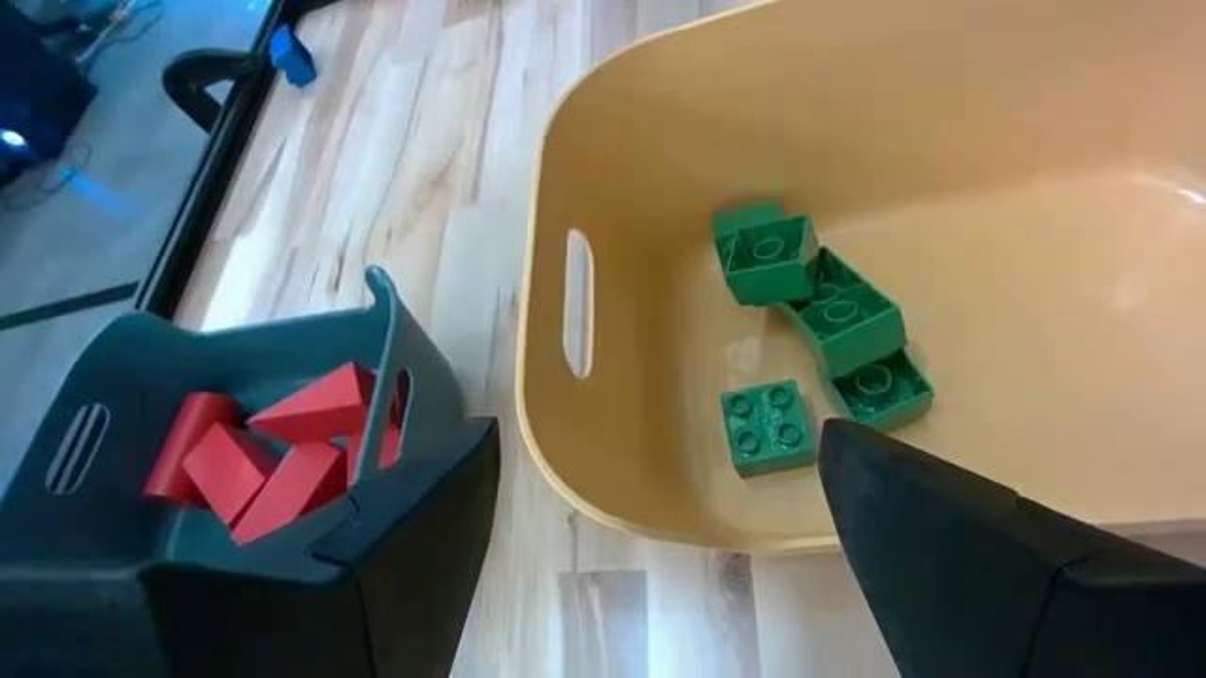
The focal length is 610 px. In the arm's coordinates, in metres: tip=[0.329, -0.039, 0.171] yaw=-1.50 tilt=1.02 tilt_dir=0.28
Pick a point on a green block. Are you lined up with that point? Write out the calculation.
Green block: at (767, 430)
Where the gripper would land if lowered vertically: (772, 628)
Gap right in the picture: about 0.012 m
Gap up in the picture: about 0.069 m
Picture right, in the arm's axes = (cos(yaw), sin(yaw)) = (cos(-1.50), sin(-1.50)) = (0.071, -0.997)
Picture up, in the arm's axes = (-sin(yaw), cos(yaw)) = (0.997, 0.071)
Move = gap right * picture right + gap up * picture up = 0.012 * (0.071, -0.997) + 0.069 * (0.997, 0.071) = (0.070, -0.007) m
New position = tip + move = (0.329, -0.039) + (0.070, -0.007) = (0.399, -0.046) m
Distance to move = sqrt(0.070^2 + (-0.007)^2) = 0.070 m
Lined up (within 0.02 m)? 0.070 >= 0.02, so no
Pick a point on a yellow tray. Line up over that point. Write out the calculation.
Yellow tray: at (973, 129)
Where the gripper would land if lowered vertically: (772, 628)
Gap right in the picture: about 0.120 m
Gap up in the picture: about 0.178 m
Picture right, in the arm's axes = (cos(yaw), sin(yaw)) = (cos(-1.50), sin(-1.50)) = (0.071, -0.997)
Picture up, in the arm's axes = (-sin(yaw), cos(yaw)) = (0.997, 0.071)
Move = gap right * picture right + gap up * picture up = 0.120 * (0.071, -0.997) + 0.178 * (0.997, 0.071) = (0.186, -0.107) m
New position = tip + move = (0.329, -0.039) + (0.186, -0.107) = (0.515, -0.146) m
Distance to move = sqrt(0.186^2 + (-0.107)^2) = 0.215 m
Lined up already (within 0.02 m)? 0.215 >= 0.02, so no
